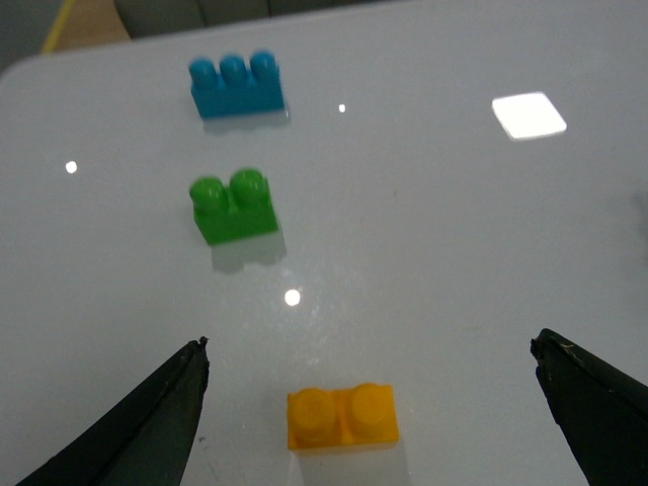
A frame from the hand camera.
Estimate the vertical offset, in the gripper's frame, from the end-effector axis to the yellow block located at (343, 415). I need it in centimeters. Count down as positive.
12.1
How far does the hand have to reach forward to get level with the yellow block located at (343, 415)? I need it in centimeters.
6.8
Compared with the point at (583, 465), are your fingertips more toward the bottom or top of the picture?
top
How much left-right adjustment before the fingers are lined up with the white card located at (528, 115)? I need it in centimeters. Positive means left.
-20.7
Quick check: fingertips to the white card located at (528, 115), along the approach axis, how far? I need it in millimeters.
359
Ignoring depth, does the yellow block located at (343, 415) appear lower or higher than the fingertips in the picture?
lower
